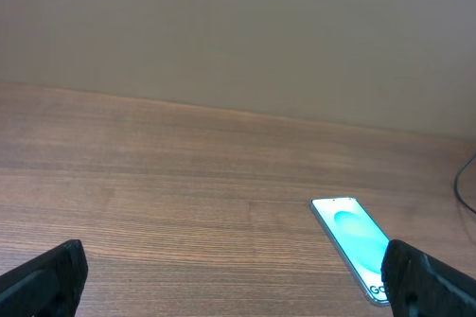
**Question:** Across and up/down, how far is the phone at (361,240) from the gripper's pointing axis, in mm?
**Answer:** The gripper should go 140 mm to the right and 177 mm down.

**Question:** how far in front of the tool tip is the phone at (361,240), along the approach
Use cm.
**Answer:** It's 19.7 cm.

